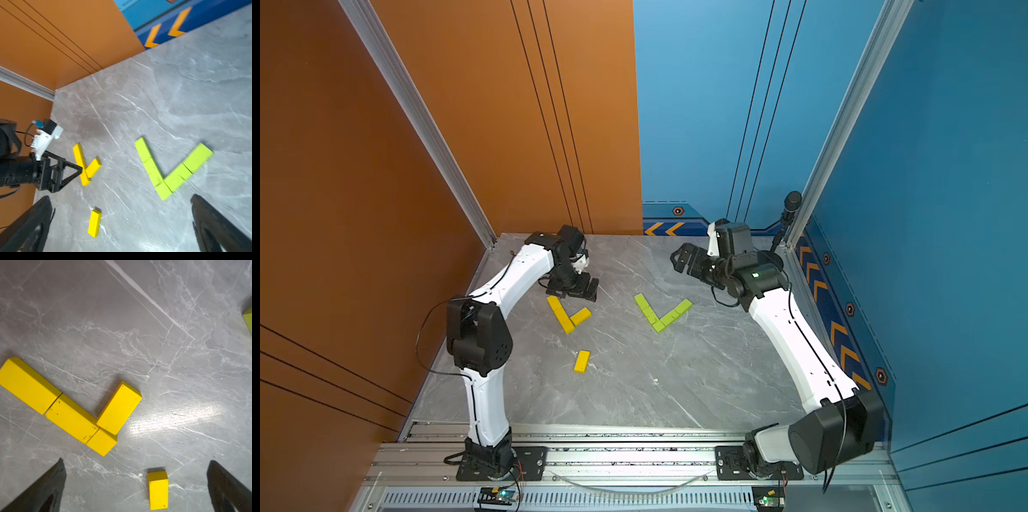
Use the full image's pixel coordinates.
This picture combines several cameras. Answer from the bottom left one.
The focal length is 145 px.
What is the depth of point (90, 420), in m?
0.18
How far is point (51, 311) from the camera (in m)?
0.15
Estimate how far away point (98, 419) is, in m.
0.18
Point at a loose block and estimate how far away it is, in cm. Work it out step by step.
Pixel: (157, 490)
Opposite edges: (148, 489), (168, 488)
Apparent span = sqrt((168 - 148)^2 + (489 - 488)^2) = 20 px
True span: about 3.2 cm
Depth = focal length * true span / apparent span = 145 * 3.2 / 20 = 23.2 cm
